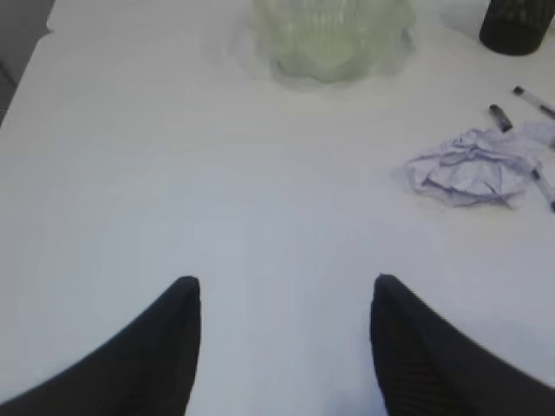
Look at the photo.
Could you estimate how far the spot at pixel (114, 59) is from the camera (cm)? 59.3
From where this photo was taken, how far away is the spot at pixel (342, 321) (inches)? 14.0
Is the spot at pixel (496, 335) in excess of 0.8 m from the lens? No
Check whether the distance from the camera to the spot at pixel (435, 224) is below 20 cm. No
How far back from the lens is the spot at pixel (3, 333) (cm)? 35.7
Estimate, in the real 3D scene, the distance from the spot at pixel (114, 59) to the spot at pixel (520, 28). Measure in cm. 53.6
